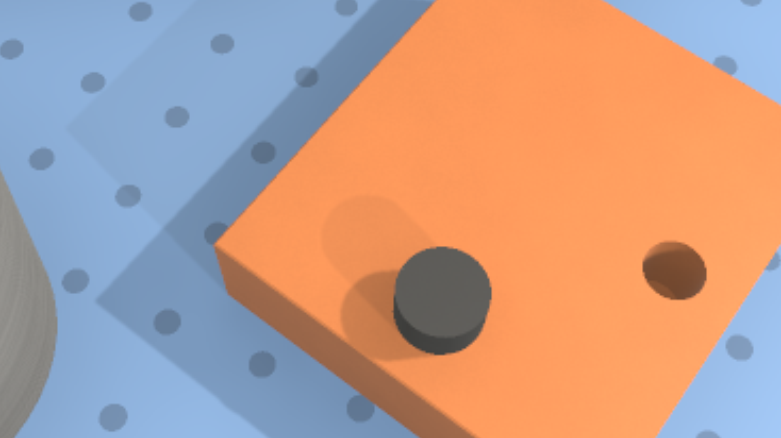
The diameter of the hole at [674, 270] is 0.6 inches.
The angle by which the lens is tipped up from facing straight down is 25°.
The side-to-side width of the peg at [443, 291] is 0.8 inches.
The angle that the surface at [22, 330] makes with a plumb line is 4°.
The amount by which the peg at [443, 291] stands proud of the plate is 0.4 inches.
